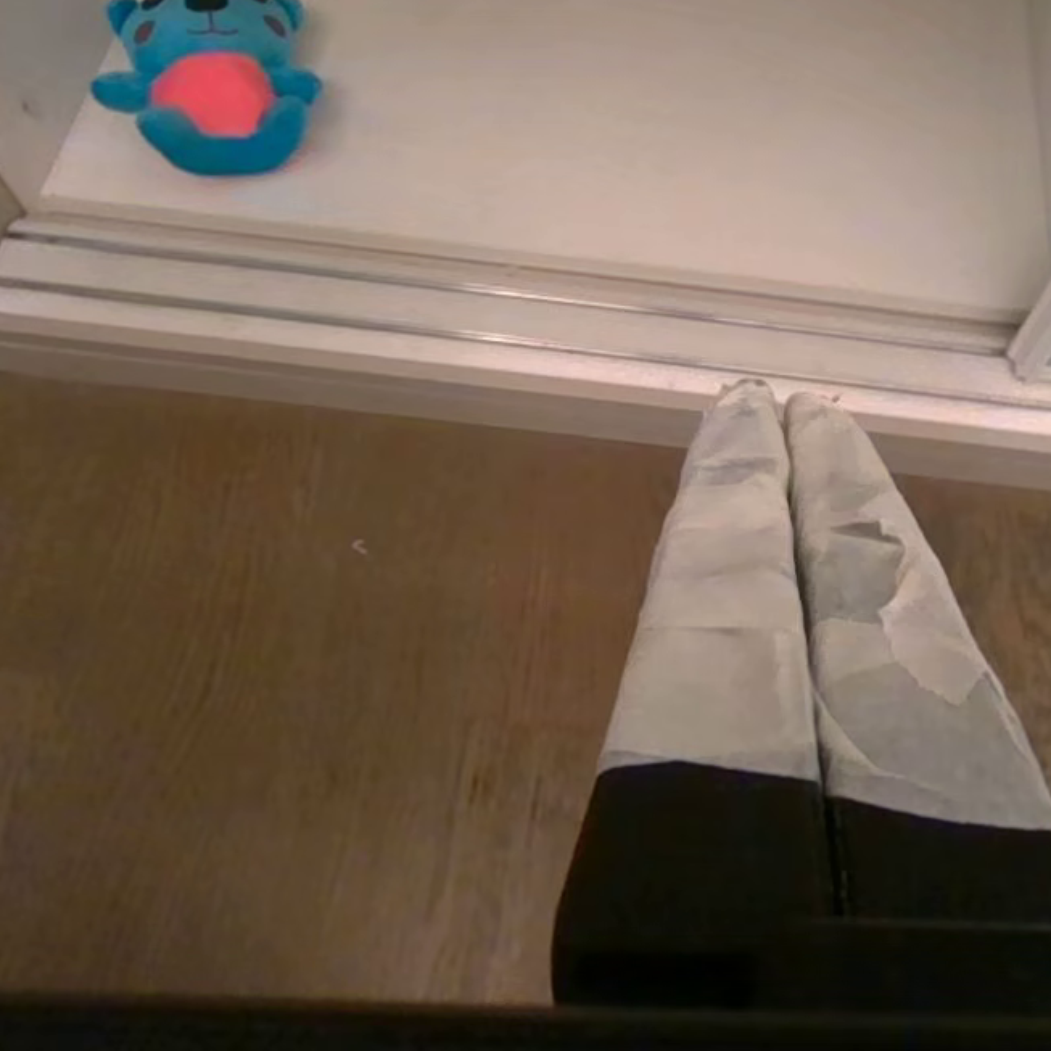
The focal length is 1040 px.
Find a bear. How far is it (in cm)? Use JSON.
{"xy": [214, 87], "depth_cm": 70.0}
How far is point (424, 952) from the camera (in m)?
0.616
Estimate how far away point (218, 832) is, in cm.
63.4
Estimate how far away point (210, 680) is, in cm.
67.4
